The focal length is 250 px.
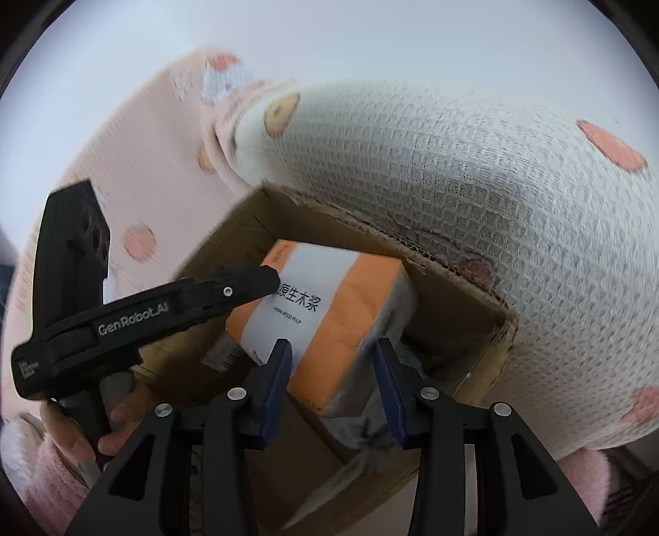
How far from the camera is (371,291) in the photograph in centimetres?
12.9

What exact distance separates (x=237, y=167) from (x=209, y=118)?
0.170 meters

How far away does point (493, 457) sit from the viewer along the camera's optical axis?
2.04 inches

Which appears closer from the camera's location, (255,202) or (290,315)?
(290,315)

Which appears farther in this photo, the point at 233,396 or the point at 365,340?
the point at 365,340

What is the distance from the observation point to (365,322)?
12.3cm

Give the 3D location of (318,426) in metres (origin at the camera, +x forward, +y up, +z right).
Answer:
(0.256, -0.172, -0.012)

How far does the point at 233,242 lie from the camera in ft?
0.746

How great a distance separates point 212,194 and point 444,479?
554 mm

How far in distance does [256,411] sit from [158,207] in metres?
0.547

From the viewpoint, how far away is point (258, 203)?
22.1cm

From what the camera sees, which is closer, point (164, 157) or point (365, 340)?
point (365, 340)

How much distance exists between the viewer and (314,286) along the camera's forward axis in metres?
0.146

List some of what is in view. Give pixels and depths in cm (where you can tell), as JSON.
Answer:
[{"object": "fluffy pink sleeve", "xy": [50, 483]}, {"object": "pink cartoon-print cloth", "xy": [136, 173], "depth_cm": 39.8}, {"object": "open cardboard box", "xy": [466, 313]}, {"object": "white waffle-weave cloth", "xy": [474, 198]}]

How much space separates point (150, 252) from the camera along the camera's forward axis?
0.482 meters

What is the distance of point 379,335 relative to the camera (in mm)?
126

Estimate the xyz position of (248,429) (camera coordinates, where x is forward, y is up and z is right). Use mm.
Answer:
(68, -49, -26)

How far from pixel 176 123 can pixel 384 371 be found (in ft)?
1.844
